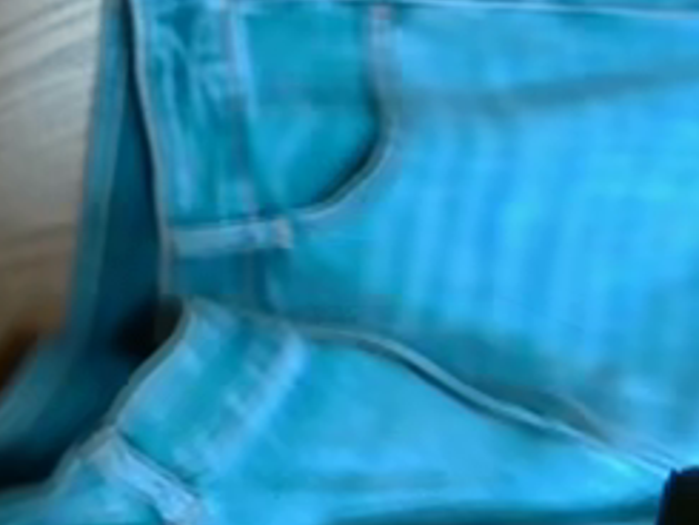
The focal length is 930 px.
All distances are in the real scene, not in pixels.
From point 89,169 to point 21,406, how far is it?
0.304ft

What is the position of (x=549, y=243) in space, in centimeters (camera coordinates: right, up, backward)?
(8.4, 0.9, -41.3)

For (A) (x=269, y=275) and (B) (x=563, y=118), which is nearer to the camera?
(A) (x=269, y=275)

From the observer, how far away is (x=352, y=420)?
1.130 feet

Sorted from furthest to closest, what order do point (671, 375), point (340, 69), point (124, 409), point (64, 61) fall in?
1. point (671, 375)
2. point (340, 69)
3. point (64, 61)
4. point (124, 409)

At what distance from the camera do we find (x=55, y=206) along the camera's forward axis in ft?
1.145

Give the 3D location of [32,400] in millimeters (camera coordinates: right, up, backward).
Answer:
(-117, -51, -337)

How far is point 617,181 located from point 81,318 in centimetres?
23.5

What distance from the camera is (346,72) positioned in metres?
0.367

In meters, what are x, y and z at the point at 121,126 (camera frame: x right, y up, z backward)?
(-0.089, 0.052, -0.348)

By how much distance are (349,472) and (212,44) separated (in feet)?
0.542

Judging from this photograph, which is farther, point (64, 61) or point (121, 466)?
point (64, 61)

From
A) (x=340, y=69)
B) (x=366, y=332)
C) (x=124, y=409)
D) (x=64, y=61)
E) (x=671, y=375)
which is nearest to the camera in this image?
(x=124, y=409)

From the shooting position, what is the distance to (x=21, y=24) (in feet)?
1.087

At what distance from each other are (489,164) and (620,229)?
0.072 meters

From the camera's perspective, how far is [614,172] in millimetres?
416

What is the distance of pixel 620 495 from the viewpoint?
0.410 m

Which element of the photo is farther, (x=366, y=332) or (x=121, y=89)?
(x=366, y=332)

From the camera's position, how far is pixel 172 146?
1.128ft

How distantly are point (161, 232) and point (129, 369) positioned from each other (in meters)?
0.055

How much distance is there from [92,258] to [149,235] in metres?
0.024

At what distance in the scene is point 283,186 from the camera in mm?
365

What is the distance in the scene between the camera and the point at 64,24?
0.337 m
